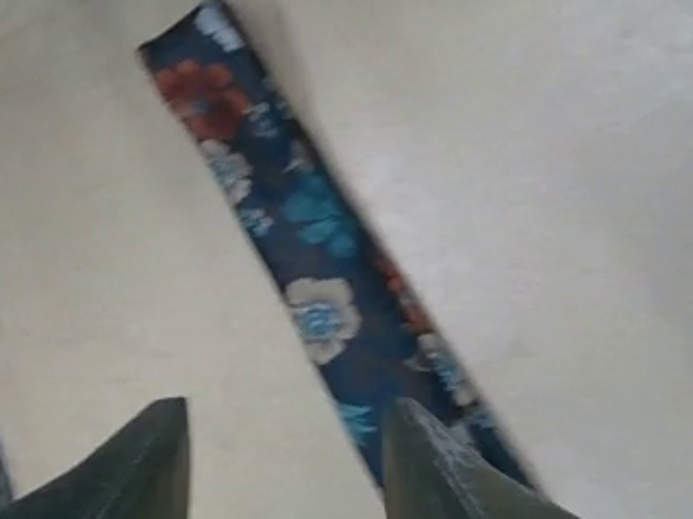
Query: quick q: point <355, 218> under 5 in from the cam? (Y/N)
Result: N.
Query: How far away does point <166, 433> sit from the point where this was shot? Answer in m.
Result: 0.121
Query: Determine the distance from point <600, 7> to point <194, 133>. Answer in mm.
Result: 125
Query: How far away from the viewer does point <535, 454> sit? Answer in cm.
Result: 26.0
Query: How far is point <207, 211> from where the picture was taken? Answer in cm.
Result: 32.2
